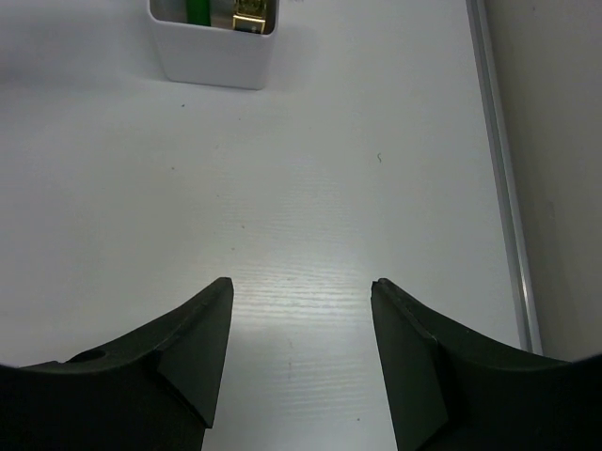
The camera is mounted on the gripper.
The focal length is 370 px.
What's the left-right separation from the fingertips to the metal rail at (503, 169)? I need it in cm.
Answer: Maybe 22.0 centimetres right.
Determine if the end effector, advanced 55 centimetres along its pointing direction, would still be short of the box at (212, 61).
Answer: No
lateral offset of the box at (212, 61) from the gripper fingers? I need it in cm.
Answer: For the box at (212, 61): 7.4 centimetres left.
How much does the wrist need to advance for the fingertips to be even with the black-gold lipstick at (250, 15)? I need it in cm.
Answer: About 20.5 centimetres, forward only.
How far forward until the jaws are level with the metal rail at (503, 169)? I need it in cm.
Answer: Estimated 23.2 centimetres.
